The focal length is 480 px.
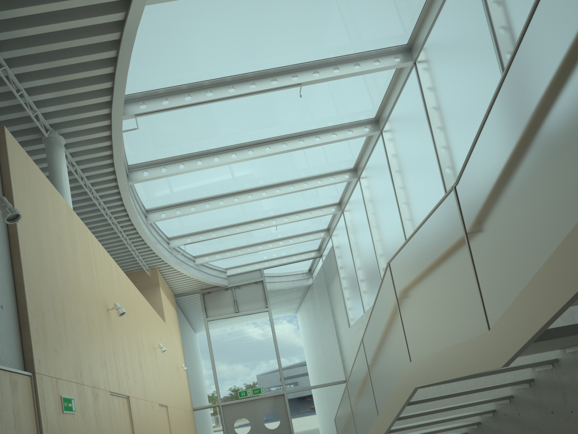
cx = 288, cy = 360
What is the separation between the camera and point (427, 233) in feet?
12.2

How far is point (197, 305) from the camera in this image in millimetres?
14708

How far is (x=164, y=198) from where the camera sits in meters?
9.36

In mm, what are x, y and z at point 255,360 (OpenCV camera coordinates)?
(-1007, 3, 14629)

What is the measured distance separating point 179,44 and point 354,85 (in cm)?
286

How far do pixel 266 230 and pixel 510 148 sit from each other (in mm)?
10316

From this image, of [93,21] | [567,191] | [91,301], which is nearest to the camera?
[567,191]

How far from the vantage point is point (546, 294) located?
2444 mm

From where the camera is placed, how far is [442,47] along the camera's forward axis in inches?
237

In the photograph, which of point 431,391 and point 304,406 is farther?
point 304,406

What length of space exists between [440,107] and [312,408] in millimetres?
9629

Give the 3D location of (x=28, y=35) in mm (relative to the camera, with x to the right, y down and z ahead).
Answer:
(-2487, -3098, 4579)

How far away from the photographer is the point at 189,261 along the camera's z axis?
12725 mm

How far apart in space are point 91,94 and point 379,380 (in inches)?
184

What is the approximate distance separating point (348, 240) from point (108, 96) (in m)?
7.22

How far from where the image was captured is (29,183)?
426 centimetres

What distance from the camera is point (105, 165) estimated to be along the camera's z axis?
6947mm

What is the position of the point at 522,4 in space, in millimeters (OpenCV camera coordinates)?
(2191, -3337, 4501)

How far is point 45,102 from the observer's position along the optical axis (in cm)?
542

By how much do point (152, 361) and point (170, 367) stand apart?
7.02 feet

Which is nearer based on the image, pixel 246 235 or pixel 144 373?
pixel 144 373

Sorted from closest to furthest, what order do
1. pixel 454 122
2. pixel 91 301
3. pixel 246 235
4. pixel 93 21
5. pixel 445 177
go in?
pixel 93 21, pixel 91 301, pixel 454 122, pixel 445 177, pixel 246 235

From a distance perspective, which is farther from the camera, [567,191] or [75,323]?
[75,323]
